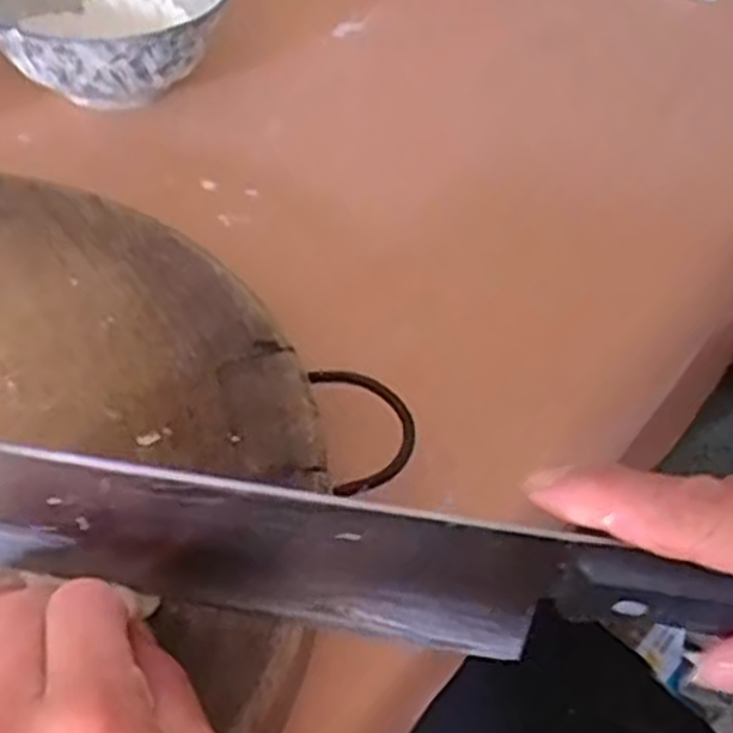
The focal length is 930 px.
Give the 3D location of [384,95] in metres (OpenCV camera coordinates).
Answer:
(0.013, -0.195, 0.674)

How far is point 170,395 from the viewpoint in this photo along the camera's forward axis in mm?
351

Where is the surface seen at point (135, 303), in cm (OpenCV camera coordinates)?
(-9.6, -2.6, 38.6)

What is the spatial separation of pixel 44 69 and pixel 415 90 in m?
0.262

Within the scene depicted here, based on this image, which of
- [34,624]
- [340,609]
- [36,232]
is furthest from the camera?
[36,232]

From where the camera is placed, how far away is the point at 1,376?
35.4 cm

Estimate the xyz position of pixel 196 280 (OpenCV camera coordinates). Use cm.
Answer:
(-7.3, -3.7, 39.9)

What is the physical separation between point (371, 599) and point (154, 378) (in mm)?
142

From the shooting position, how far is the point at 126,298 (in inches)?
15.31

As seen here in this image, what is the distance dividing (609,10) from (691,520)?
0.576 m

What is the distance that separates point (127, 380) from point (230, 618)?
0.369 ft

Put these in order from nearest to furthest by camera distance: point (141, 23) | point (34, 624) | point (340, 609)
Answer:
point (34, 624) < point (340, 609) < point (141, 23)

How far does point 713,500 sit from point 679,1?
607 millimetres

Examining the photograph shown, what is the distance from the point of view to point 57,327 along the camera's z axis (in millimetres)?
376

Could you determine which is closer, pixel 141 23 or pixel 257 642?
pixel 257 642

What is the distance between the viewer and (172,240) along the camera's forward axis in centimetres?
41.5

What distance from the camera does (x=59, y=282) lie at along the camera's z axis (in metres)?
0.393

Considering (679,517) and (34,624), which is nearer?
(679,517)

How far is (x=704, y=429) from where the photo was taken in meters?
1.389

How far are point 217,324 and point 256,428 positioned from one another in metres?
0.056

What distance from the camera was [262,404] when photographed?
35.3cm

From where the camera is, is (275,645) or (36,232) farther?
(36,232)

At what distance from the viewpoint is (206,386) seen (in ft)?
1.164
